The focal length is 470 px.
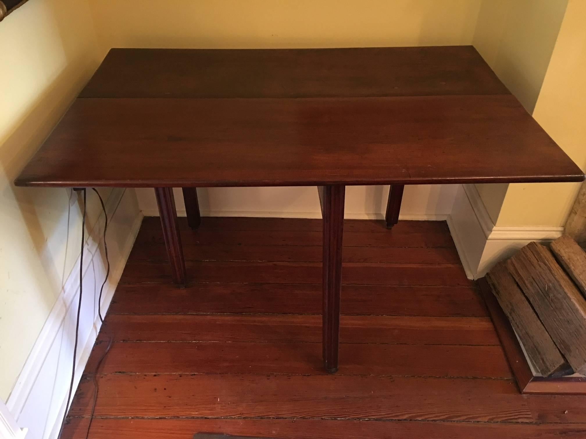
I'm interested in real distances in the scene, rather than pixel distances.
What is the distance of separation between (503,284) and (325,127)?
0.98m

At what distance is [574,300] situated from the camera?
1.44 m

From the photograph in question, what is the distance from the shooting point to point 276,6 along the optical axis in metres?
1.71

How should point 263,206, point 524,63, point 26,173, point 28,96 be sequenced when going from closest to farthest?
point 26,173 < point 28,96 < point 524,63 < point 263,206

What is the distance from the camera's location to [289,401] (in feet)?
4.87

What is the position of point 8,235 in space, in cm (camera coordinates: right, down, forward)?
(-73, 4, 119)

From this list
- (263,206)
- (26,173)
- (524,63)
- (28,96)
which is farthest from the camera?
(263,206)

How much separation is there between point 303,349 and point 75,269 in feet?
2.71

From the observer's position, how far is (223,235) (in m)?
2.14

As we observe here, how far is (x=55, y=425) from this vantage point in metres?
1.38

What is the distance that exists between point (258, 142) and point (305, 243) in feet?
3.15

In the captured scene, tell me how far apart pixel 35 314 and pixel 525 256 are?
1.61 metres

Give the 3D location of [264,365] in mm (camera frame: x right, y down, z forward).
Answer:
(-99, 499, 1587)

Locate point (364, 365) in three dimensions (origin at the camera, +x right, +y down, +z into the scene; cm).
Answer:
(24, 50, 158)

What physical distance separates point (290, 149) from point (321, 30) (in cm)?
82

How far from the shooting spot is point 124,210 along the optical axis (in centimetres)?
201

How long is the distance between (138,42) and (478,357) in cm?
171

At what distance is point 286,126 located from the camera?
4.08ft

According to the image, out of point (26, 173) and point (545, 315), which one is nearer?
point (26, 173)

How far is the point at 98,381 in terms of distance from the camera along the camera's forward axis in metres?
1.54

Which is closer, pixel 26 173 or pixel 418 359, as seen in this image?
pixel 26 173

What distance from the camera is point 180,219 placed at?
2250mm

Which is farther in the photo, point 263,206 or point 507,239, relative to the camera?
point 263,206
